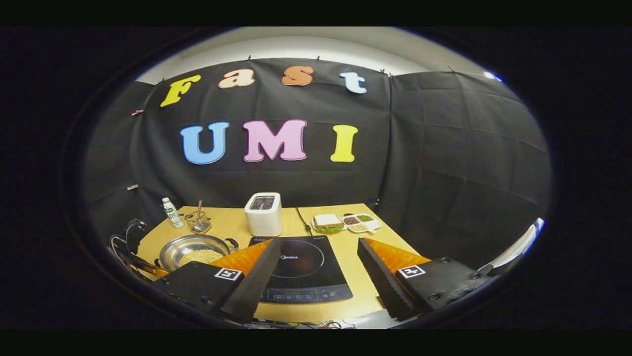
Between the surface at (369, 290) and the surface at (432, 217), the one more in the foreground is the surface at (369, 290).
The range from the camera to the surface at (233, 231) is 56.2 centimeters.
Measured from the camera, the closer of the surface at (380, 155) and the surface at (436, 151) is the surface at (436, 151).
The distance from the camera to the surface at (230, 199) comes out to 89.7 centimeters.
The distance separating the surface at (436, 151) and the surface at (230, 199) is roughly 139.7 centimeters.
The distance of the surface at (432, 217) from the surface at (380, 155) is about 63.5 centimeters.
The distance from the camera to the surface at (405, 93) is 69.1 centimeters.
